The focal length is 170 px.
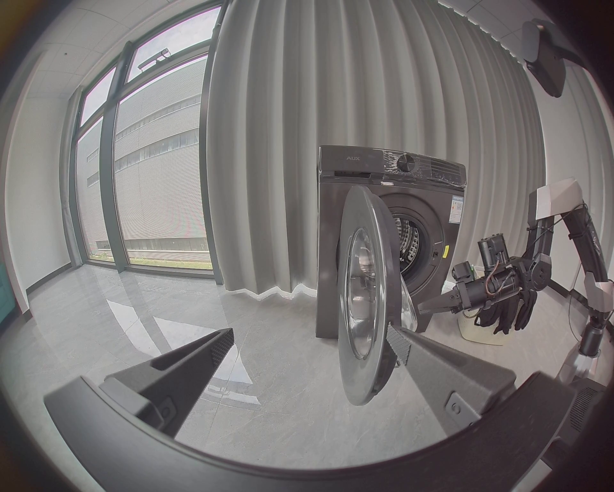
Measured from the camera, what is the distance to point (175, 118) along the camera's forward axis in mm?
942

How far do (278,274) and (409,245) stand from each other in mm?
811

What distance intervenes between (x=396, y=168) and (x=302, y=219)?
61.5 centimetres

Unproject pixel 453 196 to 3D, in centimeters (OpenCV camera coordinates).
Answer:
(56.8, -19.0, 49.5)

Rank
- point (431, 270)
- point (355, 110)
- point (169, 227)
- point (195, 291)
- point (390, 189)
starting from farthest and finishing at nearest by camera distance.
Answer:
point (169, 227)
point (195, 291)
point (355, 110)
point (431, 270)
point (390, 189)

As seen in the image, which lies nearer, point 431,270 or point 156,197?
point 431,270

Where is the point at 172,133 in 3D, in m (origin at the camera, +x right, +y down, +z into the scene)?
(-1.119, -0.945, 0.982)

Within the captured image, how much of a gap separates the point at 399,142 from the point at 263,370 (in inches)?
55.75

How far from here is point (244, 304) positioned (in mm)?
1025

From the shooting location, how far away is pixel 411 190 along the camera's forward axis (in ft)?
1.667

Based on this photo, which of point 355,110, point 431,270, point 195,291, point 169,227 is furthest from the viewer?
point 169,227

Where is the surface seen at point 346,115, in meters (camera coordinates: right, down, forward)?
(0.231, -0.755, 0.791)

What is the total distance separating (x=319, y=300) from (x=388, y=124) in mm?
1049

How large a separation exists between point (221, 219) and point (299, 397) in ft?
3.330

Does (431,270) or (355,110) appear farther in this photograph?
(355,110)

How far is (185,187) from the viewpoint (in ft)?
3.733

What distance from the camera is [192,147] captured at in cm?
102.2

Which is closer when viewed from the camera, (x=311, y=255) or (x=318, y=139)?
(x=318, y=139)

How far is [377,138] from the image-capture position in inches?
33.54

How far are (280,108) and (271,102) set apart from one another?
0.270ft

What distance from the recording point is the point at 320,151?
49.8 centimetres

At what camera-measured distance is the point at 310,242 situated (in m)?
1.017

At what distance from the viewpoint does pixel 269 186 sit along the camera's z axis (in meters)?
0.930
